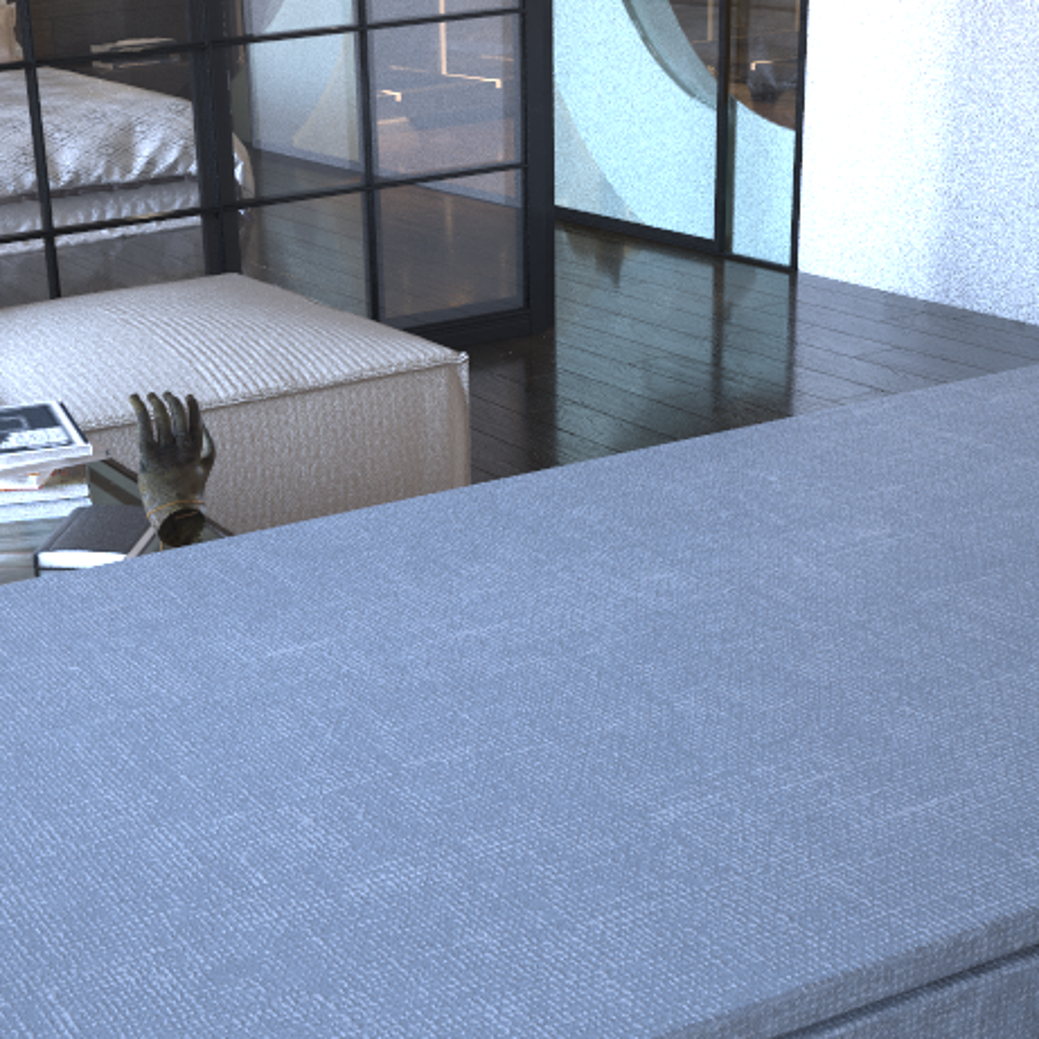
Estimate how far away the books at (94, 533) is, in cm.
262.0
